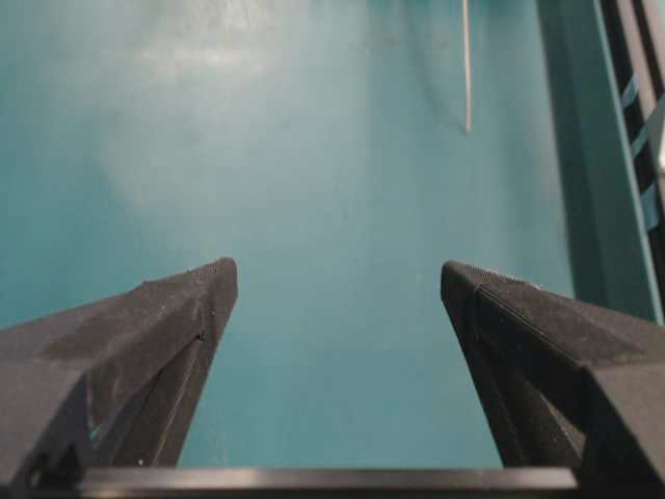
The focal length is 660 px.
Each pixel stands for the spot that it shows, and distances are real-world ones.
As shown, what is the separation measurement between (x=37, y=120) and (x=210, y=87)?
0.293 feet

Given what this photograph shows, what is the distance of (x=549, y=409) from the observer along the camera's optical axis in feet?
0.428

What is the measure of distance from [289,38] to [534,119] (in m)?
0.137

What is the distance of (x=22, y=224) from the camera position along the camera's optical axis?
30.6 centimetres

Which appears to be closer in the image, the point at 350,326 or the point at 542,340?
the point at 542,340

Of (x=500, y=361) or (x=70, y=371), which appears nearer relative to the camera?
(x=70, y=371)

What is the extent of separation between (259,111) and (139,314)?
237 millimetres

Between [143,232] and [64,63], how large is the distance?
12.1cm

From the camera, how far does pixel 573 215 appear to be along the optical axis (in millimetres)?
302

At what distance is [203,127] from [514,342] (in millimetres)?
245

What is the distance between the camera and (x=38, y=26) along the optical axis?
371 millimetres

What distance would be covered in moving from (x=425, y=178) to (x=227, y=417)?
14.3cm

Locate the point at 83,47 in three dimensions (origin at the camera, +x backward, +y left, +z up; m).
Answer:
(-0.362, 0.130, 0.109)

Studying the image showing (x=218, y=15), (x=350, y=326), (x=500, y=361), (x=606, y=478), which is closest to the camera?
(x=606, y=478)

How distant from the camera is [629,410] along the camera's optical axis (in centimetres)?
8.9

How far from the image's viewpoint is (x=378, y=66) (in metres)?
0.350

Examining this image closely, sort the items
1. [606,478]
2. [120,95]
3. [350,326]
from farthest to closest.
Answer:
[120,95], [350,326], [606,478]

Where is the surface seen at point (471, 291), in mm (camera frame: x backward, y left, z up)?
(-143, -32, -10)

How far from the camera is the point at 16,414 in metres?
0.088

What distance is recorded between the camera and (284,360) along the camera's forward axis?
271 mm

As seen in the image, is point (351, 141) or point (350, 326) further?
point (351, 141)

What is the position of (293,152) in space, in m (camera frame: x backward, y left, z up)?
(-0.323, 0.013, 0.045)

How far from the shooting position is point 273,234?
0.986 feet
